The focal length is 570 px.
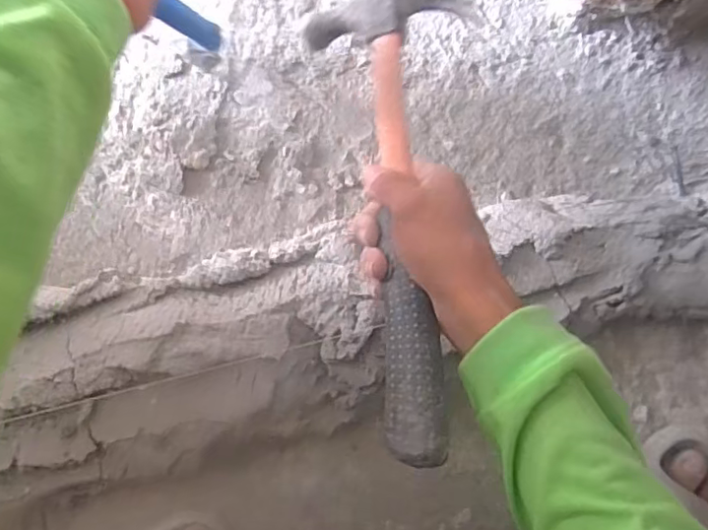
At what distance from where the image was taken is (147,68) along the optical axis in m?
0.48

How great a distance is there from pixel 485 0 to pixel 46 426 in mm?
509

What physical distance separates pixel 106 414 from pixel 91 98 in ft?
0.90

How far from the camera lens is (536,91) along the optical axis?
1.686 feet

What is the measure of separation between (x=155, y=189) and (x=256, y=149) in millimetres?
90

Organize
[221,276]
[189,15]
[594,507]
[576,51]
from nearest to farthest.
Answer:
1. [594,507]
2. [189,15]
3. [221,276]
4. [576,51]

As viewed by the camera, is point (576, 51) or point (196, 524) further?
point (576, 51)

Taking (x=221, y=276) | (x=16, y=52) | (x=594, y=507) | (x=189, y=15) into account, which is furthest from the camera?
(x=221, y=276)

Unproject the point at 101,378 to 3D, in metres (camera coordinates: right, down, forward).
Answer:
(-0.189, 0.085, 0.429)

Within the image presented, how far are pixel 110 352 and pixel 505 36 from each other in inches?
16.89

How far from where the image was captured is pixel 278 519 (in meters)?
0.47

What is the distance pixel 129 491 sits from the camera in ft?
1.52

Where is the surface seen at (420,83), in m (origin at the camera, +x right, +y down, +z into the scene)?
(0.059, -0.161, 0.502)

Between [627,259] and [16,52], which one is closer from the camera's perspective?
[16,52]

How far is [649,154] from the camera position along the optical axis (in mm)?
523

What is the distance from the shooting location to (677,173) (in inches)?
20.35

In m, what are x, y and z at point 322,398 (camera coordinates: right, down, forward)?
(-0.026, 0.109, 0.466)

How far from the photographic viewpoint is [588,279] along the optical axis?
482 mm

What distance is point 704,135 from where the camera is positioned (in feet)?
1.74

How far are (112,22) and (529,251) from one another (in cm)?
34.5

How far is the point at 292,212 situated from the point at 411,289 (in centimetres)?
18.4

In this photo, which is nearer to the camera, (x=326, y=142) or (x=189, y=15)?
(x=189, y=15)

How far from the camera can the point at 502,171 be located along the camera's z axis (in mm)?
509
